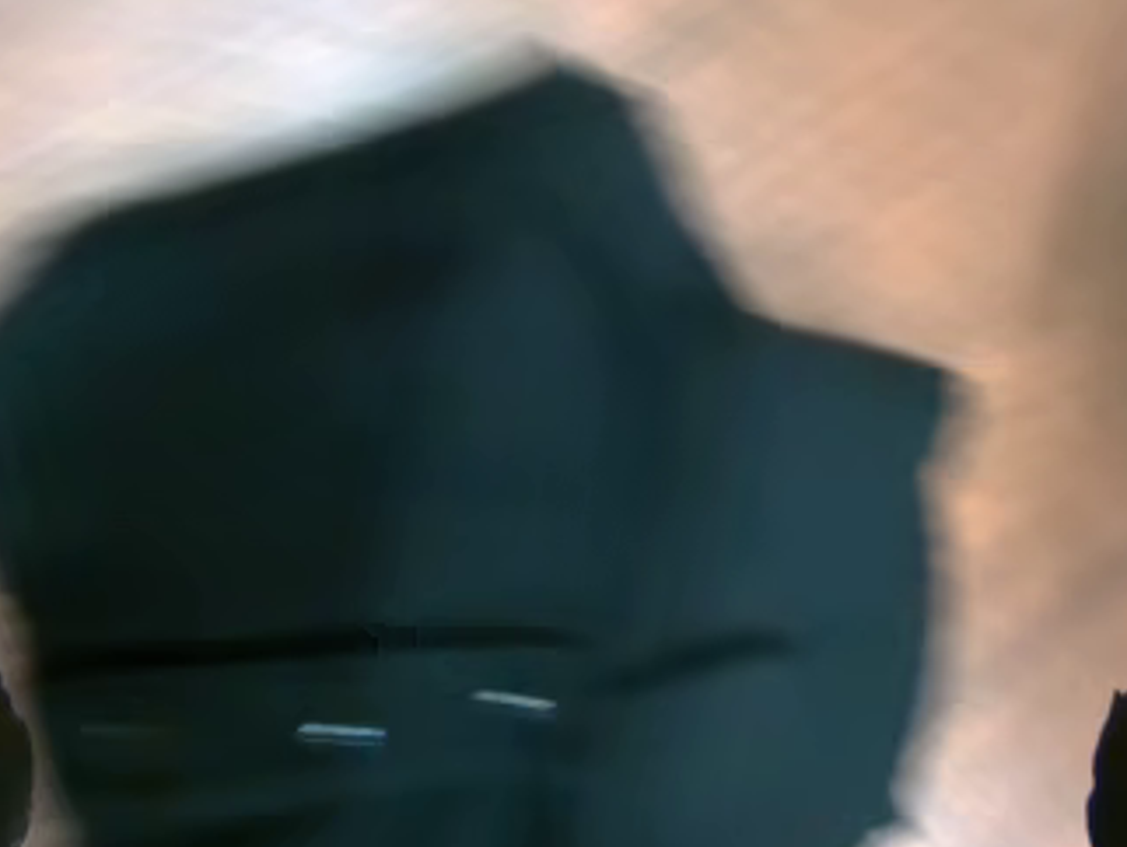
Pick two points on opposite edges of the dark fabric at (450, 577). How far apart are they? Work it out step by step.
Real size ≈ 23.4 cm
Edge pixels: (40, 705), (936, 426)
Size in the image = √((936 − 40)² + (705 − 426)²) = 938 px
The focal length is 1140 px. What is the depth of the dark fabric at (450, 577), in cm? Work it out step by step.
Depth = focal length × real size ÷ size in the image = 1140 × 23.4 ÷ 938 = 28.4 cm
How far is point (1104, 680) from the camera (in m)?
0.323
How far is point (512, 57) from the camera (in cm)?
28.0
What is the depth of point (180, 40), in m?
0.263
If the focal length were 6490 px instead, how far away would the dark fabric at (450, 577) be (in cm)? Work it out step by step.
Depth = focal length × real size ÷ size in the image = 6490 × 23.4 ÷ 938 = 161.9 cm
